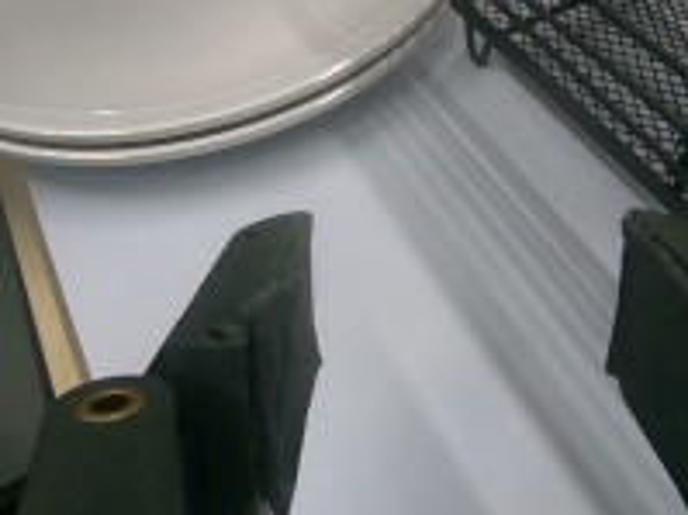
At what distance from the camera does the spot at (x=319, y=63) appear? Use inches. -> Its depth is about 8.2 inches.
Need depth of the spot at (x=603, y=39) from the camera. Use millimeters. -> I'd say 218 millimeters.
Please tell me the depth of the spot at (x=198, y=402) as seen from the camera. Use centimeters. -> It's about 7.3 centimeters away.
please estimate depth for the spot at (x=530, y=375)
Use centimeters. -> 17.3 centimeters or so.
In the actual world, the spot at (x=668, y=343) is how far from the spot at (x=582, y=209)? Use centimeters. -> My estimate is 11.9 centimeters.
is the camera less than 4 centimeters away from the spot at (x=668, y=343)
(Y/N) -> N
